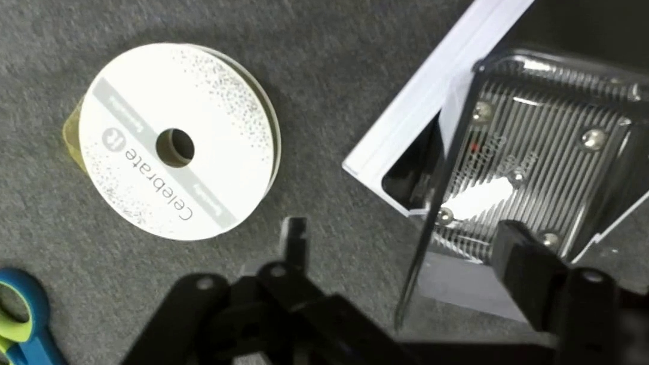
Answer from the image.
> Could you estimate how far pixel [190, 347] is from the camera?
[A] 89mm
[B] 52mm
[C] 31mm
[D] 18mm
A
> Would you say pixel [304, 275] is behind pixel [290, 14], depth-wise, from the camera's view?
[A] Yes
[B] No
B
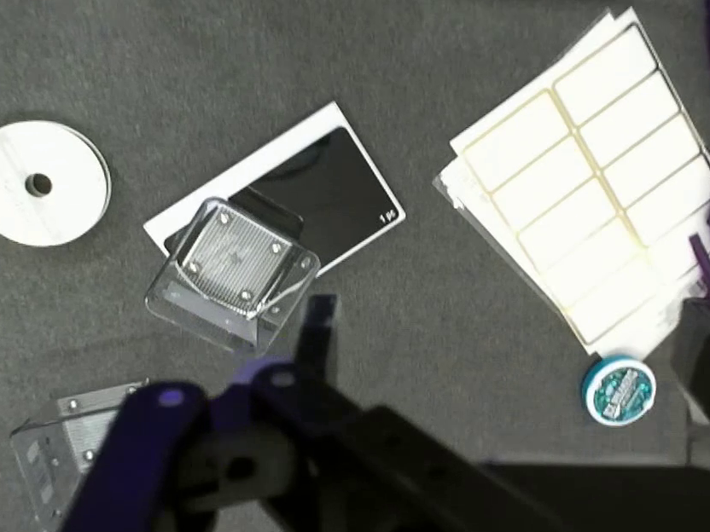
> Could you estimate how far pixel [511, 500] is from the camera?
[A] 76mm
[B] 22mm
[C] 41mm
[D] 12mm
A
> Would you say pixel [585, 452] is behind pixel [511, 508], depth-wise, from the camera's view?
[A] No
[B] Yes
B
